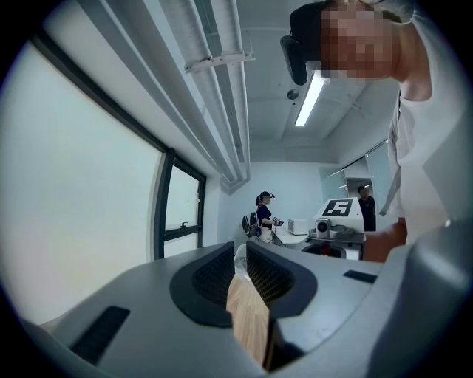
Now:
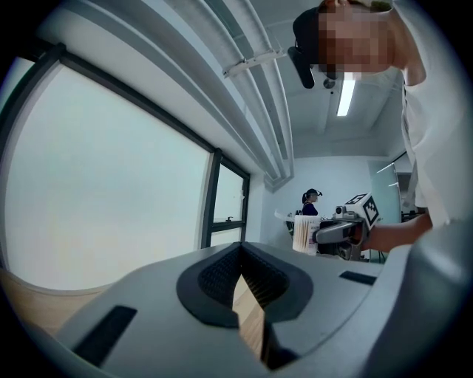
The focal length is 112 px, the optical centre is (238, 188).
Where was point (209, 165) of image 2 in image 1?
[160, 166]
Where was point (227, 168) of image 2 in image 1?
[180, 170]
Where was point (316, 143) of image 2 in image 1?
[272, 149]
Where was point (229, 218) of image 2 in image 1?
[183, 224]
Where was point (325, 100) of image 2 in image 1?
[286, 109]
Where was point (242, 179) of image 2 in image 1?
[197, 181]
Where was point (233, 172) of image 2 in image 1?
[188, 174]
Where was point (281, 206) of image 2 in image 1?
[236, 209]
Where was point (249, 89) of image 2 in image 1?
[210, 89]
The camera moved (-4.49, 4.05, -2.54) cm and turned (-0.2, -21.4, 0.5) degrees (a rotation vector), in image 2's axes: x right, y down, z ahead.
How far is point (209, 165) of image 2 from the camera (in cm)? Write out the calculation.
Match in image 1: (160, 166)
Lens distortion: too large to triangulate
Depth by eye ≈ 122.8 cm
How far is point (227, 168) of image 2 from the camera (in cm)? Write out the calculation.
Match in image 1: (180, 170)
Lens distortion: small
With the camera's turn undone = (180, 170) rotated by (0.2, 21.4, -0.5) degrees = (226, 172)
Parallax in y = 172 - 168 = 4 px, too small to triangulate
Depth by eye ≈ 153.9 cm
